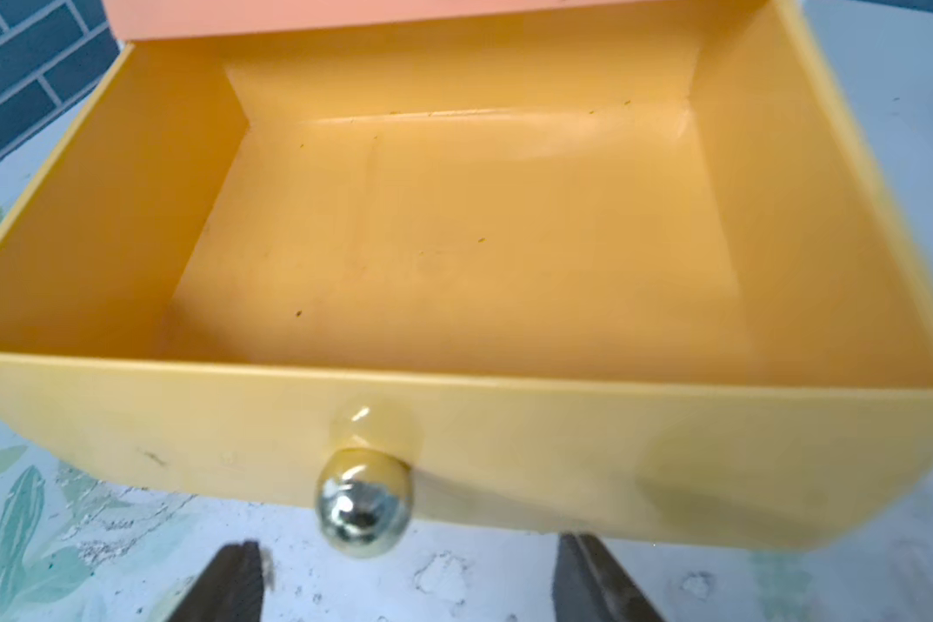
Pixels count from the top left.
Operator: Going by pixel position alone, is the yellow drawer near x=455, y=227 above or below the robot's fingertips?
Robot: In the shot, the yellow drawer near x=455, y=227 is above the robot's fingertips.
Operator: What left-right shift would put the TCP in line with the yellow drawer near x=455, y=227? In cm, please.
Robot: Taken left-right from the claw, the yellow drawer near x=455, y=227 is located 2.2 cm right.
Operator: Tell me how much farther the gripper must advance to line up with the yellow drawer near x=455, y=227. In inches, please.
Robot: Moving straight along its axis, the tool tip reaches the level of the yellow drawer near x=455, y=227 after 5.4 in.
